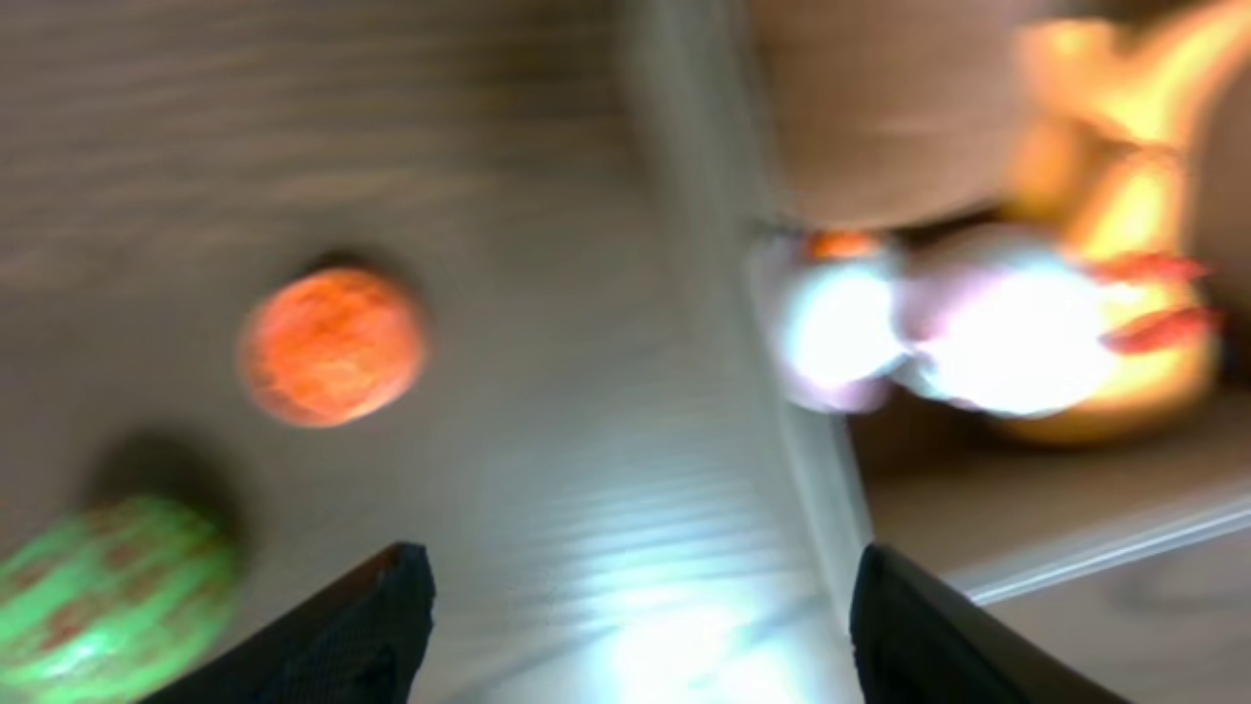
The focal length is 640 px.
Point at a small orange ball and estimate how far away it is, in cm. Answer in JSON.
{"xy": [337, 351], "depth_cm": 21.7}
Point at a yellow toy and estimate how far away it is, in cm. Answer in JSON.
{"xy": [1126, 88], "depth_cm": 19.0}
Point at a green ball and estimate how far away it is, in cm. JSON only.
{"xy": [120, 585], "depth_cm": 18.9}
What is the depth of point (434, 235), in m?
0.24
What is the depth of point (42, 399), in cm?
23.8
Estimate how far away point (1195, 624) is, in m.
0.28
